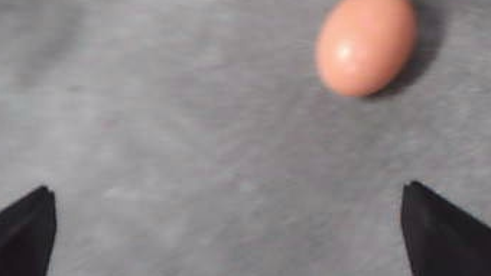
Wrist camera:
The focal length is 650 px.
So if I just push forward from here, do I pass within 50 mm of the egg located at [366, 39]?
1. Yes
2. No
2.
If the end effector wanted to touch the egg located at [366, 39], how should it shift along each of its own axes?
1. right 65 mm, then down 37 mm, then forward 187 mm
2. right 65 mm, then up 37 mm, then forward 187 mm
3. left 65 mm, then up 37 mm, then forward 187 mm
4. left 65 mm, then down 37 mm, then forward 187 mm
1.
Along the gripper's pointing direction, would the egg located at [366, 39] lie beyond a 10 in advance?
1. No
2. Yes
1.
